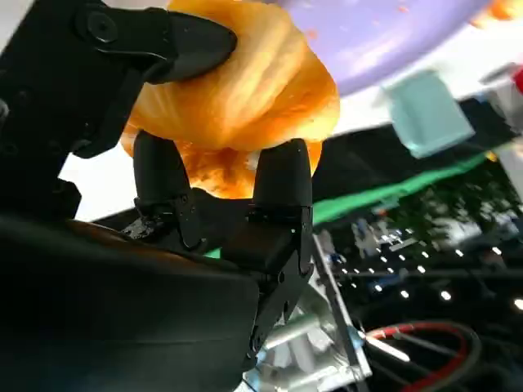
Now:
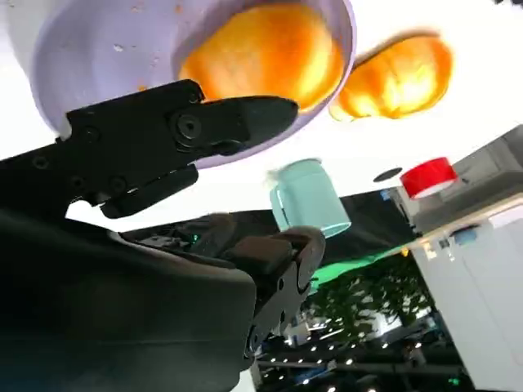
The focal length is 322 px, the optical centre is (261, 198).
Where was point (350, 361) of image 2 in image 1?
[422, 268]
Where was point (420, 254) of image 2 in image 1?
[509, 156]
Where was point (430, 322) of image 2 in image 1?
[512, 228]
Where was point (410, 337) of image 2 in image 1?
[488, 243]
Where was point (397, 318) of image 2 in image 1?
[475, 225]
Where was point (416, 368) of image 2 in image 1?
[494, 272]
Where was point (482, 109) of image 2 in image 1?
out of view
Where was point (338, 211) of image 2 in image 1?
[457, 119]
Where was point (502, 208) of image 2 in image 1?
out of view
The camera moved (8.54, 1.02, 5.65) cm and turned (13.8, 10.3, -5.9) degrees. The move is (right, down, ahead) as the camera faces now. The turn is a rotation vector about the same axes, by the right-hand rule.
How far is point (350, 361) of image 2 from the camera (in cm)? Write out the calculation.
Same point in image 1: (422, 268)
Lens distortion: small
With the camera's turn undone = (422, 268) rotated by (-13.8, -10.3, 5.9) degrees = (354, 361)
Parallax in x = 354 - 350 = 4 px, too small to triangulate
Depth: about 461.7 cm
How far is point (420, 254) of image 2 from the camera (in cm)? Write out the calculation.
Same point in image 1: (509, 156)
Lens distortion: small
With the camera's turn undone = (509, 156) rotated by (-13.8, -10.3, 5.9) degrees = (427, 255)
Parallax in x = 427 - 420 = 7 px, too small to triangulate
Depth: about 225.8 cm
